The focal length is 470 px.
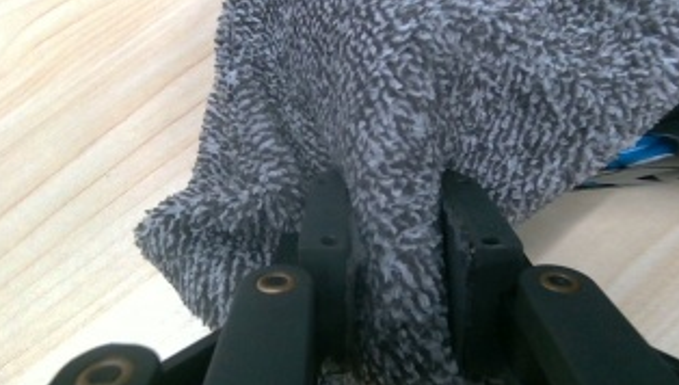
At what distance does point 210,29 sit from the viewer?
0.544 ft

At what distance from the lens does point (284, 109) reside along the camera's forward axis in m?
0.103

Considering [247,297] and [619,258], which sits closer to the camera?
[247,297]

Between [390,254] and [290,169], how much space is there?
0.106 ft

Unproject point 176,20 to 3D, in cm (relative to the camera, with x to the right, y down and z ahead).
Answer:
(-5.9, -6.2, 16.8)

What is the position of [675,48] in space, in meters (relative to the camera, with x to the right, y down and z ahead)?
(0.066, -0.028, 0.090)

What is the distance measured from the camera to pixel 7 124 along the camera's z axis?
6.41 inches

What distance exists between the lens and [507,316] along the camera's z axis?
0.232ft

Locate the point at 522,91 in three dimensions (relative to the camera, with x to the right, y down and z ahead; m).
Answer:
(0.034, -0.018, 0.085)

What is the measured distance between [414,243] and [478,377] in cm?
2.4

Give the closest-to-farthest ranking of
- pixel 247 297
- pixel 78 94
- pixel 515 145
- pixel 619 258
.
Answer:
pixel 247 297 → pixel 515 145 → pixel 619 258 → pixel 78 94

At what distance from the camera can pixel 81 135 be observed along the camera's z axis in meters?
0.160

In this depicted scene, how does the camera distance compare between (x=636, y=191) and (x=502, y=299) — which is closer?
(x=502, y=299)

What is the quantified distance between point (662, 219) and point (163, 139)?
0.532 feet

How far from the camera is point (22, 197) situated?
0.157 meters

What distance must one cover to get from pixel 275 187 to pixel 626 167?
0.320ft

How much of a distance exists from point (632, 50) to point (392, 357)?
0.075 metres

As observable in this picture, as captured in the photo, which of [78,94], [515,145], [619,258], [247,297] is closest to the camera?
[247,297]

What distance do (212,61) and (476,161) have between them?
0.110 metres

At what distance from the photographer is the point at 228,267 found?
0.301 ft

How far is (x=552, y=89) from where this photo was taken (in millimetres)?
86

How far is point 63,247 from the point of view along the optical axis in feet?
0.500

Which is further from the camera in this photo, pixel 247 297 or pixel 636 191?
pixel 636 191
